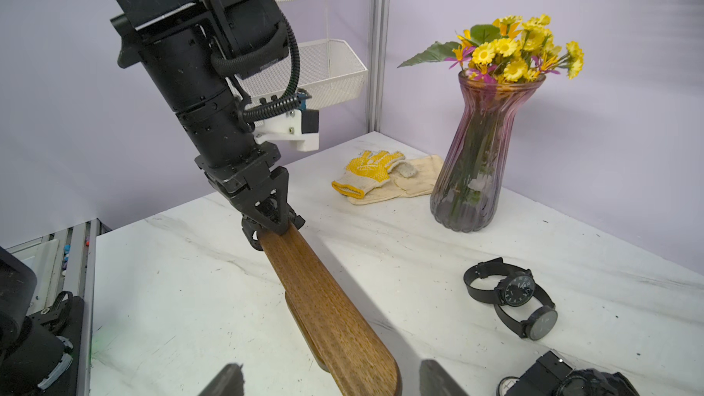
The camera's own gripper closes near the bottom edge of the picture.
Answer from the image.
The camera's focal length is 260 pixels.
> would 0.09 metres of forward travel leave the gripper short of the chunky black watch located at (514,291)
yep
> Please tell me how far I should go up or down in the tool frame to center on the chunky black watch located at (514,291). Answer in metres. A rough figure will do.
down 0.11 metres
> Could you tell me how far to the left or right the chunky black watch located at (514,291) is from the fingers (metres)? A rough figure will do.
right 0.22 metres
